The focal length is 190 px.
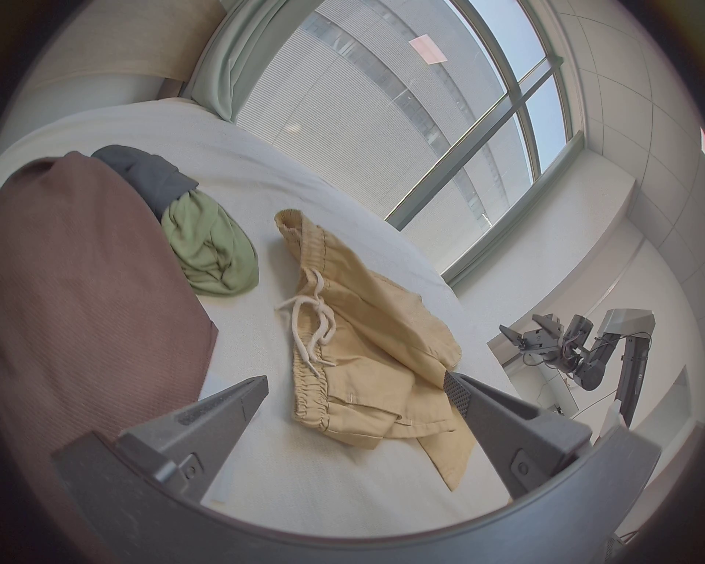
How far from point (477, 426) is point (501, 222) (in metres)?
2.239

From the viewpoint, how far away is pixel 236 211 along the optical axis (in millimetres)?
257

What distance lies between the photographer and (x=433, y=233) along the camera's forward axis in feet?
5.401

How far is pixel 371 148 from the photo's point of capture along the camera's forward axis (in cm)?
107.3

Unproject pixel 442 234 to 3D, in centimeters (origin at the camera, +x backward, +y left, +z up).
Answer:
(-168.1, -85.7, 45.9)

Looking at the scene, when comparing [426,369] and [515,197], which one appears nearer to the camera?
[426,369]

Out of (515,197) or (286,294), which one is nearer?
(286,294)

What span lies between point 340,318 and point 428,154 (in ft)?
4.826

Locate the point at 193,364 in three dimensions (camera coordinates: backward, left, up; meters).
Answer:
(-0.102, 0.112, -0.057)

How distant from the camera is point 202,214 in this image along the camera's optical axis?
0.533ft

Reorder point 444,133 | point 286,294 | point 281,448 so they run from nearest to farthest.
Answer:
point 281,448 < point 286,294 < point 444,133

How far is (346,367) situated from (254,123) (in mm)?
1253

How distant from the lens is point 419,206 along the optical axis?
133.7 cm

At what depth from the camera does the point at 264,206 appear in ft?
1.071

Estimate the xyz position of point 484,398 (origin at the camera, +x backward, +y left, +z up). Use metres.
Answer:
(-0.058, -0.052, -0.046)

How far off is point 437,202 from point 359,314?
151.9 cm

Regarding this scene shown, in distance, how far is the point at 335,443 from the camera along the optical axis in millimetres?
141

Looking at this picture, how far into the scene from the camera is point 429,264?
132.7cm

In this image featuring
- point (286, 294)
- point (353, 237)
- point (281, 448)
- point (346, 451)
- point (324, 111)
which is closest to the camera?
point (281, 448)

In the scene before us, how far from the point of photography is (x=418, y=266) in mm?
952

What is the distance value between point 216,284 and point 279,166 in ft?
1.847

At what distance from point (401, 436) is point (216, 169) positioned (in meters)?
0.516

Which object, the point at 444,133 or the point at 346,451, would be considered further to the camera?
the point at 444,133
